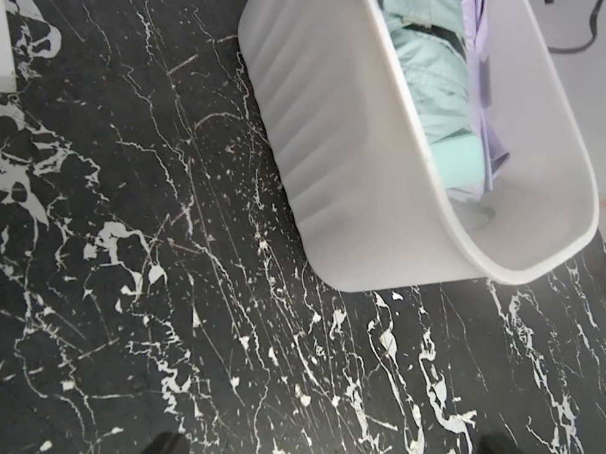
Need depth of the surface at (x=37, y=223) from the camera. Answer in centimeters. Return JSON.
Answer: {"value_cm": 21.3}
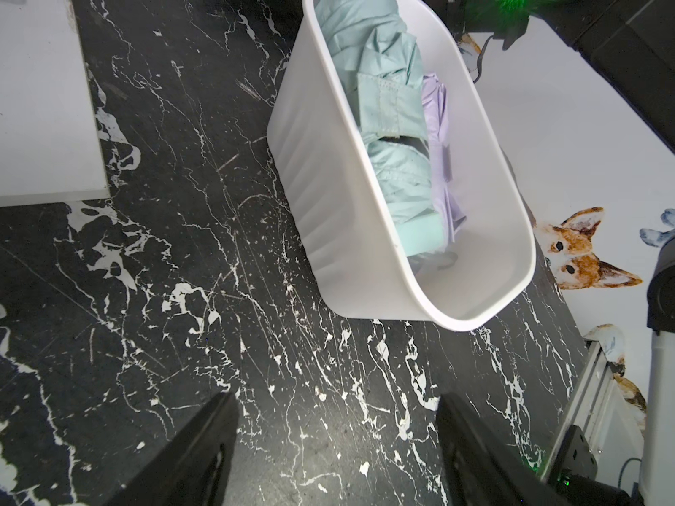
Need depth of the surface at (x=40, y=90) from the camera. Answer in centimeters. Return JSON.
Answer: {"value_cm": 18.9}
